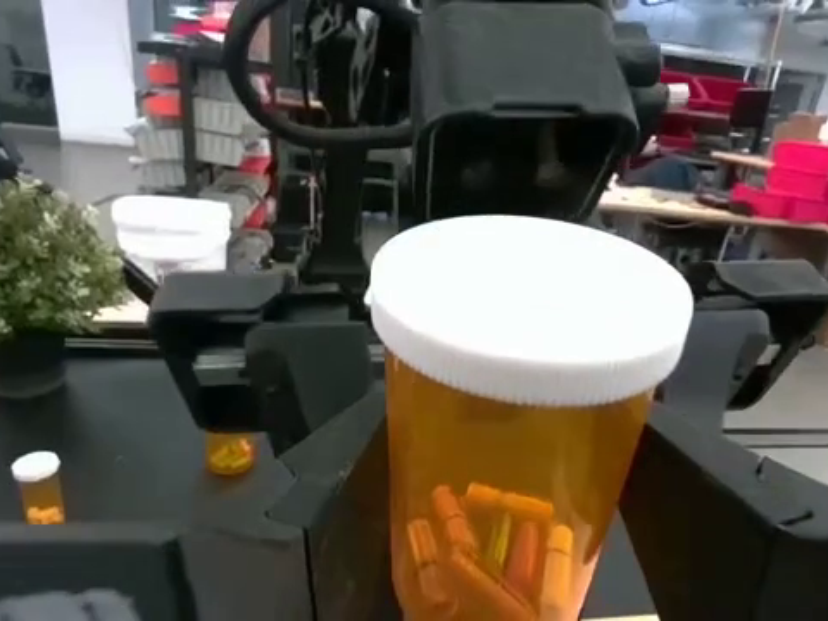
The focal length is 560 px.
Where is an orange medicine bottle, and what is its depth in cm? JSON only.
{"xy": [533, 313], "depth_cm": 7.2}
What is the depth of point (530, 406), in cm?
6.8
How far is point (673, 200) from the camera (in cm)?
292.9
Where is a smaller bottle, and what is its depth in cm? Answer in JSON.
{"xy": [230, 447], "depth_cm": 49.9}
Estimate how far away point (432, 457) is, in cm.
7.7
